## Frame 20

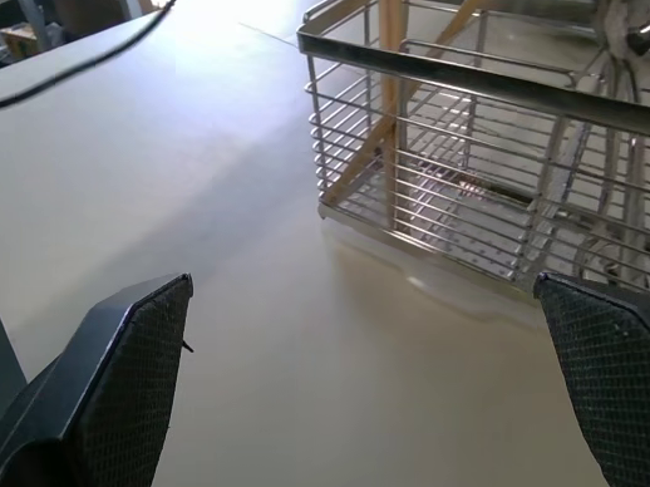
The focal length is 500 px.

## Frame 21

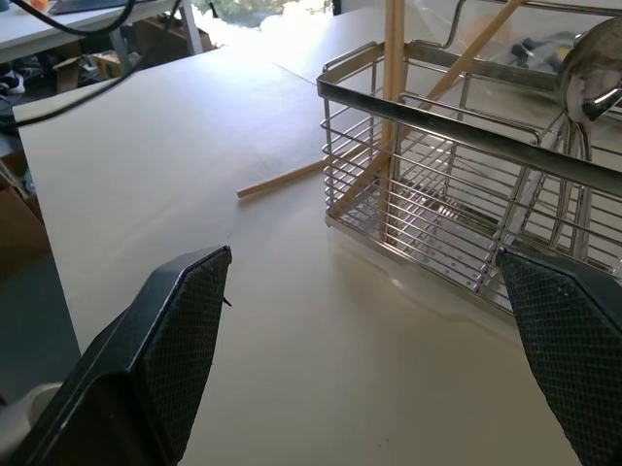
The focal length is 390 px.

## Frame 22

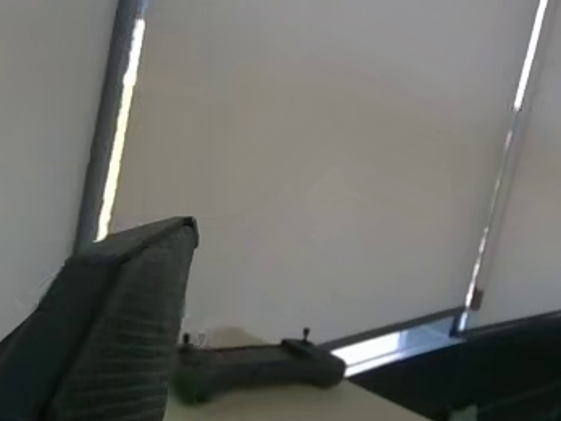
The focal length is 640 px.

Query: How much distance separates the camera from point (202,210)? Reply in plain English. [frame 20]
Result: Measured from the camera, point (202,210) is 386 mm away.
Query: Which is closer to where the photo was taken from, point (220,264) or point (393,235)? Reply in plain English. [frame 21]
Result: Measured from the camera, the closer of point (220,264) and point (393,235) is point (220,264).
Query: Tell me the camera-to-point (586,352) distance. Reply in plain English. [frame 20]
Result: Measured from the camera, point (586,352) is 86 mm away.
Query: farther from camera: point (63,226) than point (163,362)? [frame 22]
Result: Yes.
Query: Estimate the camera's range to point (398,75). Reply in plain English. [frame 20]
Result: Point (398,75) sits 224 mm from the camera.
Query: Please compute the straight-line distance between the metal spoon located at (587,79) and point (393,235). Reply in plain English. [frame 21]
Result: From the metal spoon located at (587,79) to point (393,235) it is 163 mm.
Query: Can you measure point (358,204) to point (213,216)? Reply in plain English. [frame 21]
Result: The real-world distance between point (358,204) and point (213,216) is approximately 142 mm.
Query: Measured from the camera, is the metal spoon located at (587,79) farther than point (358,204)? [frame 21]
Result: No.
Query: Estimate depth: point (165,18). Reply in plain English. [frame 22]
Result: Point (165,18) appears at a camera distance of 970 mm.
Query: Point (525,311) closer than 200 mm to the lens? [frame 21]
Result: Yes.
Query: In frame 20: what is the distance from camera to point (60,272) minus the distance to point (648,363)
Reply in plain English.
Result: Along the optical axis, point (60,272) is offset behind point (648,363) by 277 mm.
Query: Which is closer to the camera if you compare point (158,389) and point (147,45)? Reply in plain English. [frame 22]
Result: Of point (158,389) and point (147,45), nearest the camera position is point (158,389).
